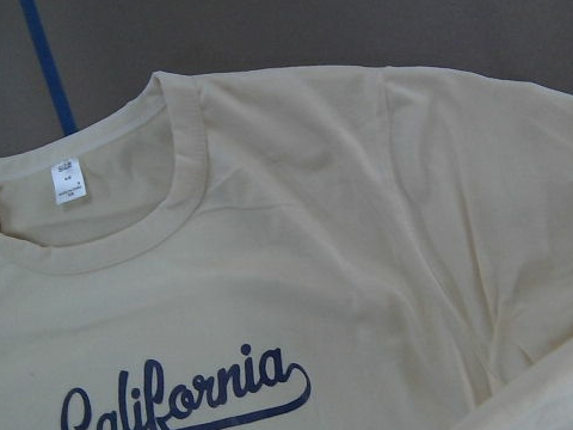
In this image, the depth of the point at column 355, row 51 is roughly 30cm.
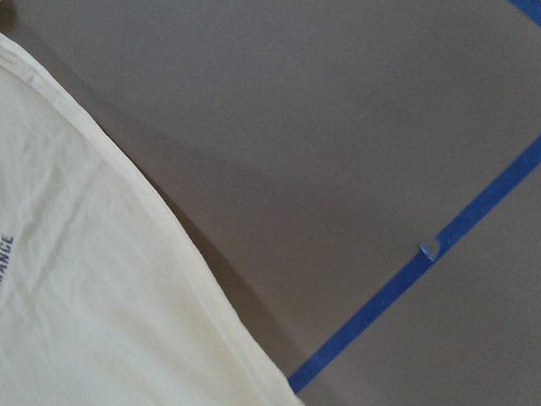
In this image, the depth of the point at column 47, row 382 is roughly 30cm.
